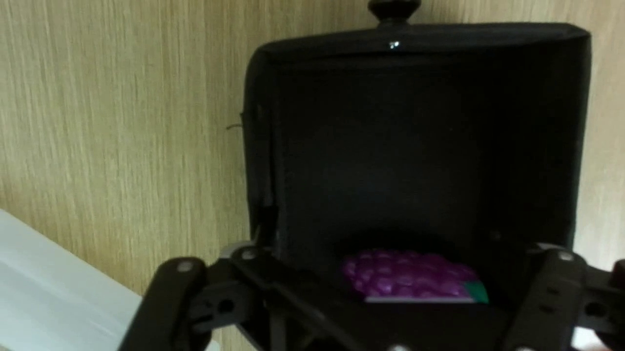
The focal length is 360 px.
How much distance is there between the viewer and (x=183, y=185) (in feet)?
0.70

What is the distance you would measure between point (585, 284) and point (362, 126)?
0.13 metres

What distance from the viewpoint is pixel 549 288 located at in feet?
0.30

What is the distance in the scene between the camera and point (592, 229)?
0.23 meters

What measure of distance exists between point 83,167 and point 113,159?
0.02 m

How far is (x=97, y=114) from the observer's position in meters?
0.20

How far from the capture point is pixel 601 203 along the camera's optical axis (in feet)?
0.74

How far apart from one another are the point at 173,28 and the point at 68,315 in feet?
0.53

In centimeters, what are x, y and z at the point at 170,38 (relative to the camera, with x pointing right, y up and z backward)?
(-7.8, 7.7, -19.7)

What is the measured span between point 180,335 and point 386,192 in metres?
0.16

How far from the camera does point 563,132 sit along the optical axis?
0.549 feet

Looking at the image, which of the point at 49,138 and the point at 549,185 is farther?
the point at 49,138

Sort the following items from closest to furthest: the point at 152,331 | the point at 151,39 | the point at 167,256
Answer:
the point at 152,331, the point at 151,39, the point at 167,256

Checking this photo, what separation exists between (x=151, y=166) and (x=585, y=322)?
21.3cm

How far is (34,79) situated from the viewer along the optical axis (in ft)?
0.65

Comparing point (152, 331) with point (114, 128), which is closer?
point (152, 331)

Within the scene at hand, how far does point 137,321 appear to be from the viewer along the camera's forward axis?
8.6 centimetres

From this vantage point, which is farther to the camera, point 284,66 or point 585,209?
point 585,209

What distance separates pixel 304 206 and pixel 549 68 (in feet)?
0.47

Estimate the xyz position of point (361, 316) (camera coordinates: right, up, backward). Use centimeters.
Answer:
(1.1, -3.1, -8.0)

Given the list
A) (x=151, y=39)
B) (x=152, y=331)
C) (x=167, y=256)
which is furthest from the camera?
(x=167, y=256)

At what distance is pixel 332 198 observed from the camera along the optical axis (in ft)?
0.71

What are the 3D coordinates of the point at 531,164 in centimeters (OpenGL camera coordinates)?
(11.3, 0.7, -18.5)
